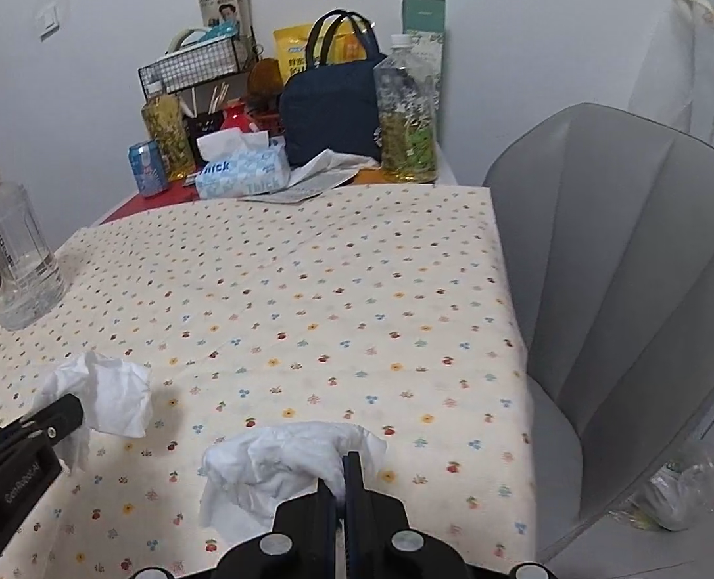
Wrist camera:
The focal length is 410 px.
Judging by depth only, is pixel (492, 171) nearer to the viewer than pixel (415, 92)? No.
Which object, pixel (598, 455) or pixel (565, 152), has more distance to the camera? It would be pixel (565, 152).
Is pixel (37, 237) less than 0.75 metres out from the lens? Yes.
What's the 3D distance pixel (565, 152) to pixel (598, 455)? [m] It comes to 0.445 metres.
Estimate the camera's range to pixel (221, 169). [m] It's about 0.588 metres away.
